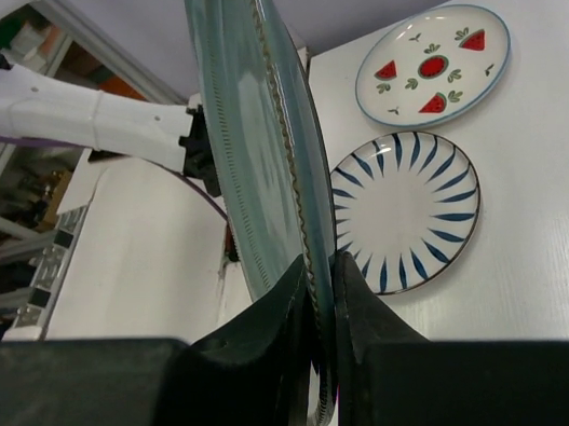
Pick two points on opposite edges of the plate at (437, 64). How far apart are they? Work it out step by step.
Actual size ≈ 20.5 cm
Edge pixels: (358, 99), (508, 34)
Apparent size = √((508 - 358)² + (99 - 34)²) = 163 px
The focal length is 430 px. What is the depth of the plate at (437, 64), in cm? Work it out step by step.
Distance = focal length × actual size / apparent size = 430 × 20.5 / 163 = 54.1 cm
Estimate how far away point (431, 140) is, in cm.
49.1
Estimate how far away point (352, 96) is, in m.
0.618
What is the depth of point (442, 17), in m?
0.591
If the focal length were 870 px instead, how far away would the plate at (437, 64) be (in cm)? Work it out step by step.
Distance = focal length × actual size / apparent size = 870 × 20.5 / 163 = 109.4 cm
